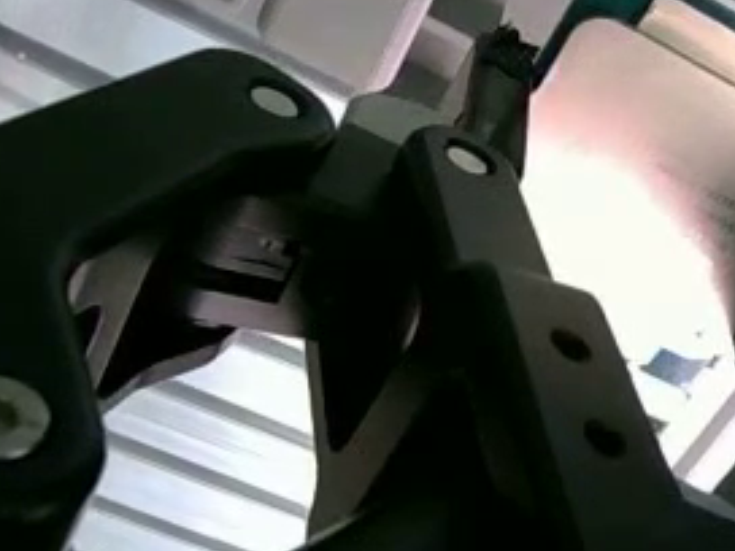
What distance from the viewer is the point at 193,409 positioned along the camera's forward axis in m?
0.470

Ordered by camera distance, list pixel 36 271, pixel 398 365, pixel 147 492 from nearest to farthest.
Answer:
pixel 36 271
pixel 398 365
pixel 147 492

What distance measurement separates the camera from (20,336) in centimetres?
7.6

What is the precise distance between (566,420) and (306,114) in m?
0.048

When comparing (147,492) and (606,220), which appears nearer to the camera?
(606,220)

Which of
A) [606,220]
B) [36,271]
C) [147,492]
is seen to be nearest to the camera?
[36,271]

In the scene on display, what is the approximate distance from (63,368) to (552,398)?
3.4 cm

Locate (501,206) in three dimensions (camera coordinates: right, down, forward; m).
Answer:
(0.014, -0.007, 0.108)

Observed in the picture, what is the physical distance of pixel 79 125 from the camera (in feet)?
0.322

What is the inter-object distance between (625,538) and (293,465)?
41.6cm

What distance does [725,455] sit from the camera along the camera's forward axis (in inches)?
17.28

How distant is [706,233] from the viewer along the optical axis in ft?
0.487

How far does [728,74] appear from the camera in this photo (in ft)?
0.471

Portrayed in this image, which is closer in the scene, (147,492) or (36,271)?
(36,271)

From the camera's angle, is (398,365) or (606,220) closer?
(398,365)

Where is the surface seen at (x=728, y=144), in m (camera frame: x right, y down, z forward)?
(0.050, -0.018, 0.144)

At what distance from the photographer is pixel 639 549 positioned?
71 mm

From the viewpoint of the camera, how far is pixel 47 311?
0.078m

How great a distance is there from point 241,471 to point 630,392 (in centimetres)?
41.4

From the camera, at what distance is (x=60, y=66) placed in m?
0.394

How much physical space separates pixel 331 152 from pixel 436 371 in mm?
32

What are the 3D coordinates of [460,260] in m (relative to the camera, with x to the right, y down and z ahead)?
(0.009, -0.001, 0.097)

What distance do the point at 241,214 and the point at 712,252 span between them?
0.074 metres
